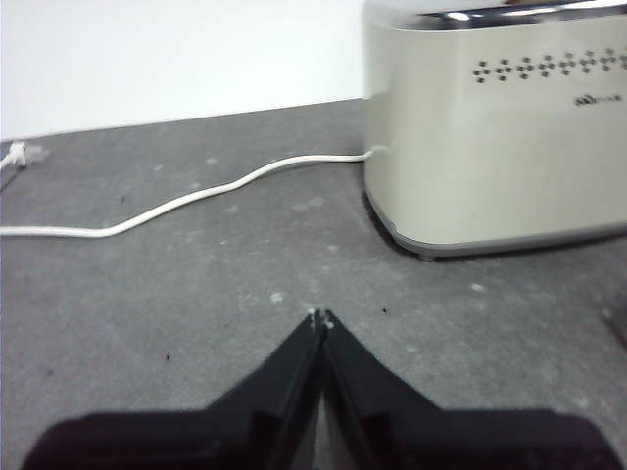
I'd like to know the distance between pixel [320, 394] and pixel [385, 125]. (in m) 0.241
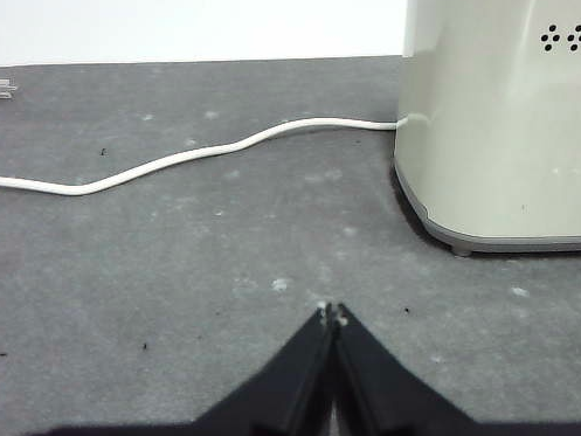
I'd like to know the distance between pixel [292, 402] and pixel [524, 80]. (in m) 0.243
